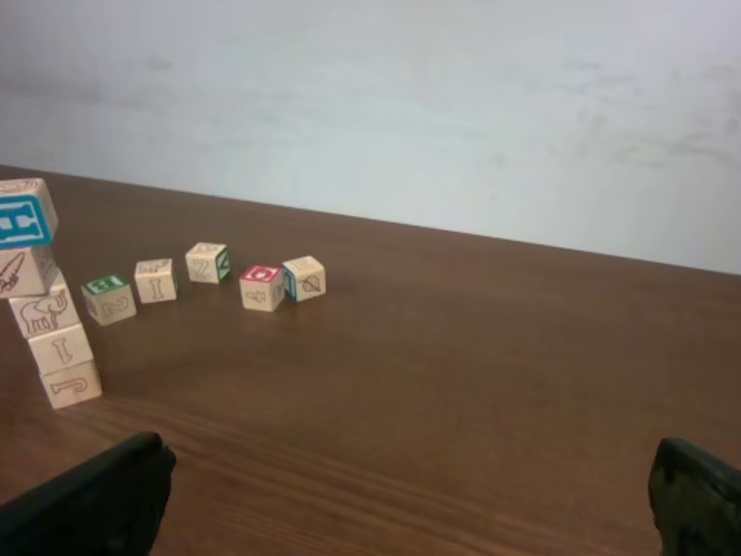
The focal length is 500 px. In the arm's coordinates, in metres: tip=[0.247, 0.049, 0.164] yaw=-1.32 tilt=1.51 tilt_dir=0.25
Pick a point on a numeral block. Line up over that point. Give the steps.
Numeral block: pixel (108, 295)
Going straight down, the gripper lands: below the image
Gap right in the image ≈ -0.253 m
Gap up in the image ≈ 0.297 m
Image right, in the arm's axes = (cos(yaw), sin(yaw)) = (cos(-1.32), sin(-1.32)) = (0.248, -0.969)
Image up, in the arm's axes = (-sin(yaw), cos(yaw)) = (0.969, 0.248)
Move = gap right × image right + gap up × image up = -0.253 × (0.248, -0.969) + 0.297 × (0.969, 0.248) = (0.225, 0.319) m
Target = tip + move = (0.247, 0.049) + (0.225, 0.319) = (0.472, 0.368) m
Distance to move = √(0.225² + 0.319²) = 0.390 m
Already lined up (within 0.02 m)? 0.390 ≥ 0.02, so no
